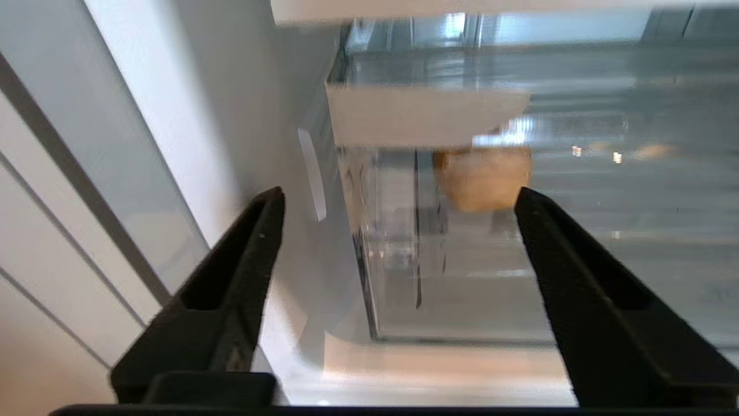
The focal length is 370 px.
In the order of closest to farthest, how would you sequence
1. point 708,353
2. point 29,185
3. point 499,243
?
point 708,353 < point 29,185 < point 499,243

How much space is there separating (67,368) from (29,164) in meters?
0.19

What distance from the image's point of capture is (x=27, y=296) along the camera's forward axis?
0.667 feet

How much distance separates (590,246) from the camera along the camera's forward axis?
3.66 inches

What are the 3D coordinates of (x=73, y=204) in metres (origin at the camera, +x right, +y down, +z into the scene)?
(-0.125, -0.001, 0.157)

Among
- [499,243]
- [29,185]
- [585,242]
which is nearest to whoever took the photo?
[585,242]

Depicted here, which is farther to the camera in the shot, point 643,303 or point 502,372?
point 502,372

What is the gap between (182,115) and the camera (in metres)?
0.10

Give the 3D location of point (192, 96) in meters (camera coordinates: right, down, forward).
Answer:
(-0.048, -0.030, 0.102)

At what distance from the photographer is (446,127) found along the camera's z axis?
0.12 m

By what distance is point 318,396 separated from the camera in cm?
20.1

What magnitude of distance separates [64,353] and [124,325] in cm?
7.0

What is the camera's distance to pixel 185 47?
9.6 cm

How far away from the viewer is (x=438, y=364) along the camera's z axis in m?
0.19

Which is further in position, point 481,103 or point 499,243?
point 499,243

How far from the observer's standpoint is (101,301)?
0.20m

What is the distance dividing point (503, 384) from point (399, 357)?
52mm

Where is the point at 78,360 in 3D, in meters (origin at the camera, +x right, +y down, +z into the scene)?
(-0.196, 0.103, 0.251)

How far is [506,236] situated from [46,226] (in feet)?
0.80

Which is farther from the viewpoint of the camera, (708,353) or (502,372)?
(502,372)

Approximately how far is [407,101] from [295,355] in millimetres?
139

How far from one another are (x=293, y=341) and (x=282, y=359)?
1.6 centimetres

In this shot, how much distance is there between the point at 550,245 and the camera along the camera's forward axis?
0.10 meters
